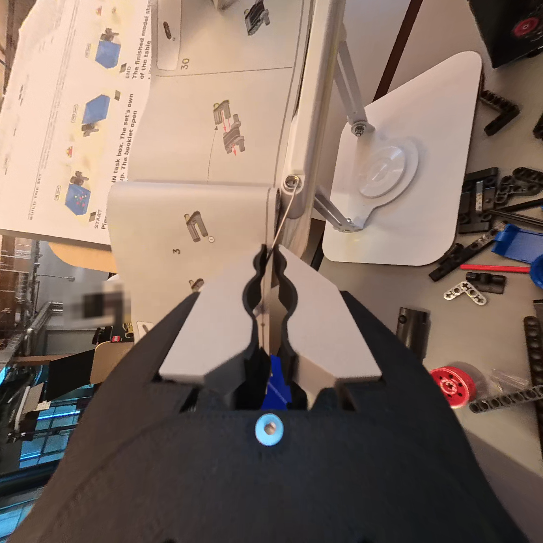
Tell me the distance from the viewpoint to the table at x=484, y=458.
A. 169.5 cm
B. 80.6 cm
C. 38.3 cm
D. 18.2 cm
D
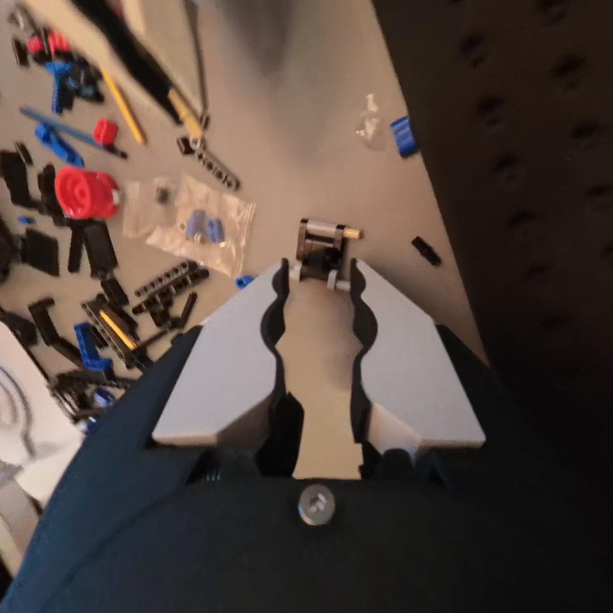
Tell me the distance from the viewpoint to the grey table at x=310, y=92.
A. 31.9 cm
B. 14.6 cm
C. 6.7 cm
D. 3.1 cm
B
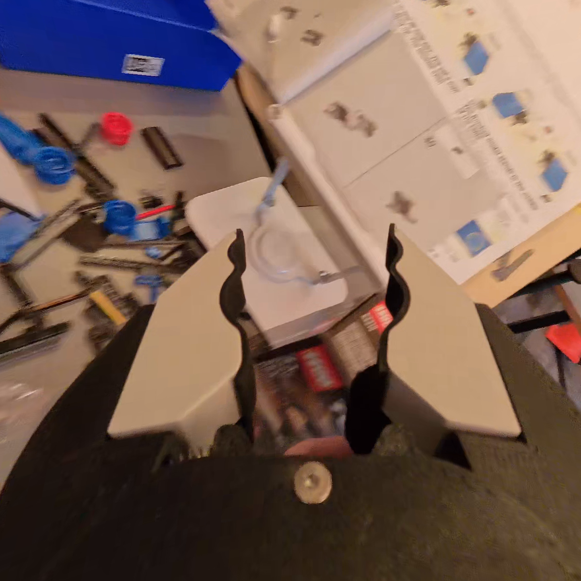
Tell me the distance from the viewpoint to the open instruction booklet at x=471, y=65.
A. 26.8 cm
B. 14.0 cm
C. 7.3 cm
A
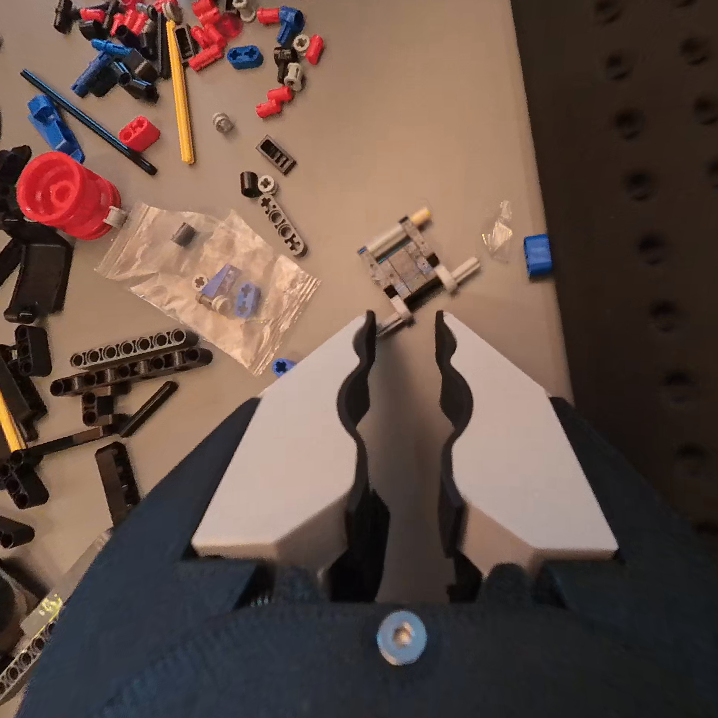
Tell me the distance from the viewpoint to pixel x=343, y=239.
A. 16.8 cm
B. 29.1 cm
A
